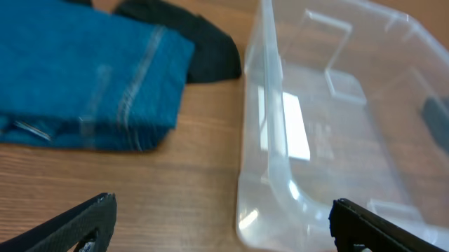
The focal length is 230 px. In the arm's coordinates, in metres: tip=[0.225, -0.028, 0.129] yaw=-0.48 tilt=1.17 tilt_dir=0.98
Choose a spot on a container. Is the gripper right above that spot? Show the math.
Container: pixel (346, 129)
Going straight down, the gripper lands: below the image
Error right in the image ~ 0.240 m
Error up in the image ~ 0.200 m
Image right, in the arm's axes = (cos(yaw), sin(yaw)) = (cos(-0.48), sin(-0.48)) = (0.887, -0.462)
Image up, in the arm's axes = (-sin(yaw), cos(yaw)) = (0.462, 0.887)
Move = error right * image right + error up * image up = 0.240 * (0.887, -0.462) + 0.200 * (0.462, 0.887) = (0.305, 0.067) m
Goal = tip + move = (0.225, -0.028) + (0.305, 0.067) = (0.530, 0.039) m
Distance to move = sqrt(0.305**2 + 0.067**2) = 0.312 m
Lined up (within 0.02 m)? 0.312 >= 0.02, so no
